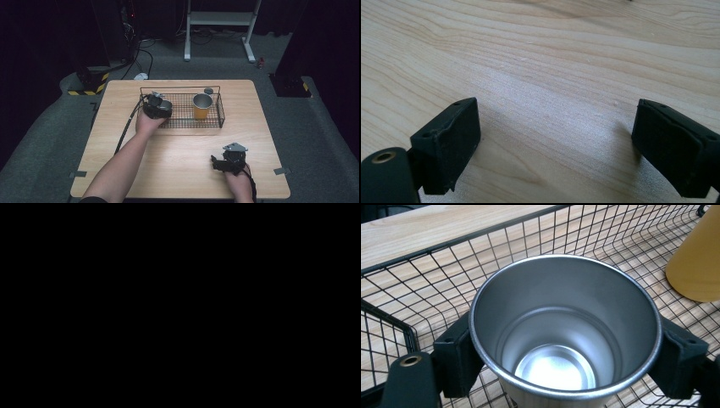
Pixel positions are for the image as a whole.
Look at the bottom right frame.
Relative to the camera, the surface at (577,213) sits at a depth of 23.6 cm.
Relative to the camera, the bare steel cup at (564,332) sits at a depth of 12.2 cm.
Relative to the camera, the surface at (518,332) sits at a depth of 11.1 cm.
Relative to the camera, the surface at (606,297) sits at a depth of 9.5 cm.
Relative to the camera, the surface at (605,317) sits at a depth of 10.0 cm.
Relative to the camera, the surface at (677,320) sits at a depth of 17.1 cm.
